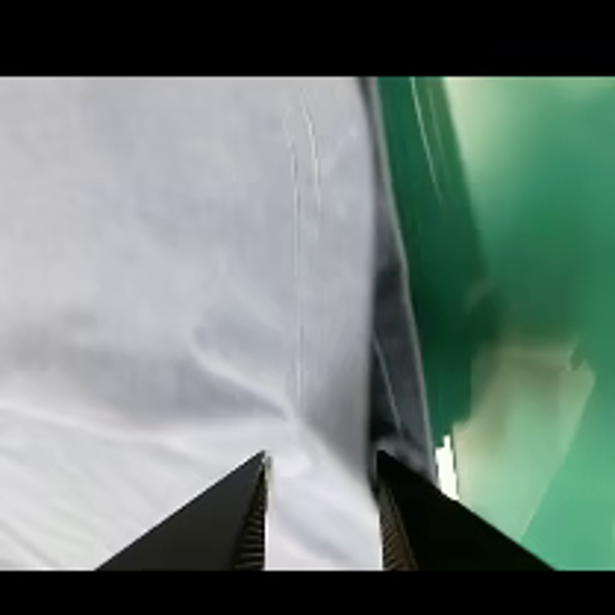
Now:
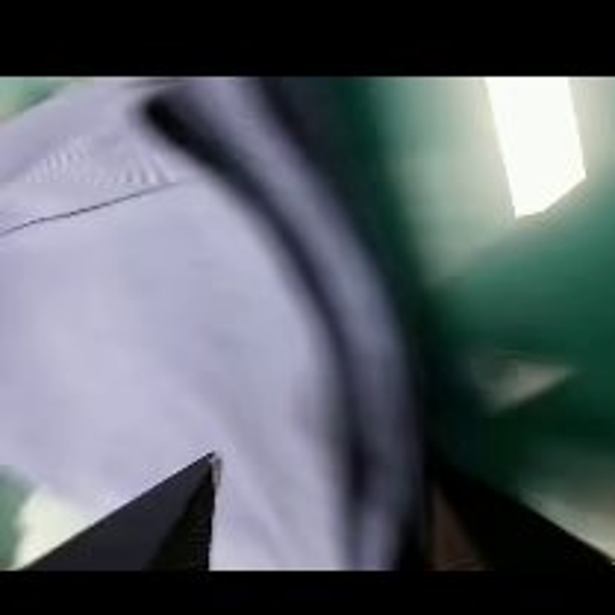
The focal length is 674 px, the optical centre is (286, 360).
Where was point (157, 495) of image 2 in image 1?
on the gripper
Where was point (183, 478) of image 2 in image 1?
on the gripper
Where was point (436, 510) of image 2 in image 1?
on the gripper
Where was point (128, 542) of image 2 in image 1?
on the gripper
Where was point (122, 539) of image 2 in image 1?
on the gripper
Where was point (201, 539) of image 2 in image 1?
on the gripper
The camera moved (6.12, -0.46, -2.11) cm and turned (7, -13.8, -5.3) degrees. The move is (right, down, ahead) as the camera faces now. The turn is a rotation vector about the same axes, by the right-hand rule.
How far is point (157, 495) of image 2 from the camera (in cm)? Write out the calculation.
In image 1: it moves with the camera, so can't triangulate
Estimated depth ≈ 16.4 cm
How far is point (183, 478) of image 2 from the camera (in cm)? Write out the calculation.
In image 1: it moves with the camera, so can't triangulate
Estimated depth ≈ 17.6 cm
